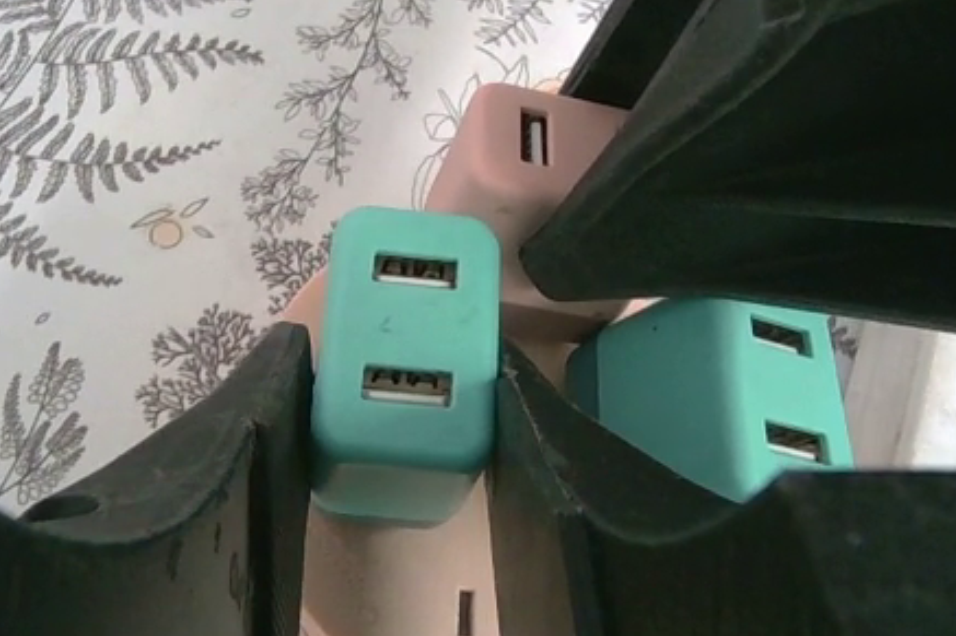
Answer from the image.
Input: Guess the length of the teal plug at pixel (410, 335). In mm, please. Use a full sentence.
Output: At its longest, the teal plug at pixel (410, 335) measures roughly 48 mm.
Input: Quick one: is the teal plug at pixel (410, 335) under 60 mm wide? Return a boolean.
Output: True
Input: what depth is the teal plug at pixel (410, 335) at
In mm, please. Use a full sentence.
Output: The depth of the teal plug at pixel (410, 335) is 121 mm.
